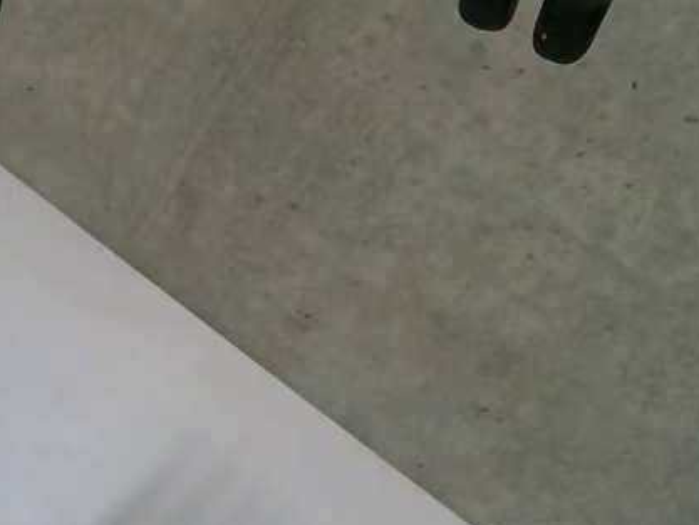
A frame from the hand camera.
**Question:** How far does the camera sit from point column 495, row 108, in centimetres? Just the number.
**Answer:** 64.4

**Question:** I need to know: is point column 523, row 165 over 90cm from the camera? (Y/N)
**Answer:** N.

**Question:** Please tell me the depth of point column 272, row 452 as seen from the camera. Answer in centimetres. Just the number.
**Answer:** 60.6

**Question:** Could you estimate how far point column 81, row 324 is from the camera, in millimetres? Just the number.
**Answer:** 589

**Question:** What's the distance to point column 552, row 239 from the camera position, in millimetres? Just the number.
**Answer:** 655

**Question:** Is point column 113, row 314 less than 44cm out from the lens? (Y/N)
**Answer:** N.

